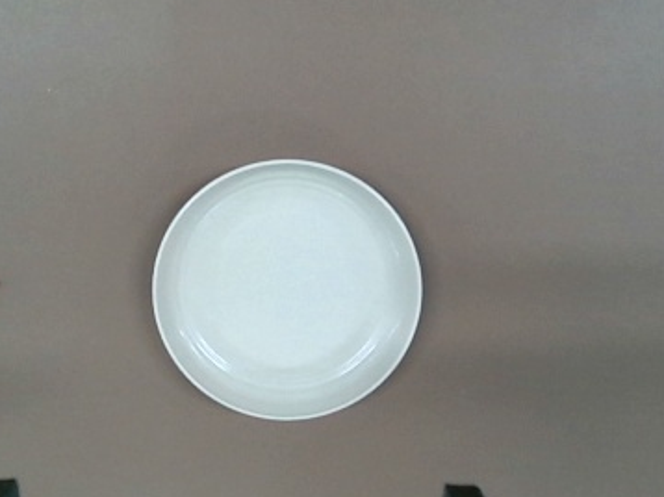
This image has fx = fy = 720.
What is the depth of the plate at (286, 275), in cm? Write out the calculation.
True span: about 19.9 cm
Edge pixels: (153, 289), (421, 289)
Span in pixels = 421 - 153 = 268 px
Depth = focal length * true span / span in pixels = 720 * 19.9 / 268 = 53.5 cm
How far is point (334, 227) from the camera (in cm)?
54.0
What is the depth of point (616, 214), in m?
0.543
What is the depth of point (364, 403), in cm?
57.1
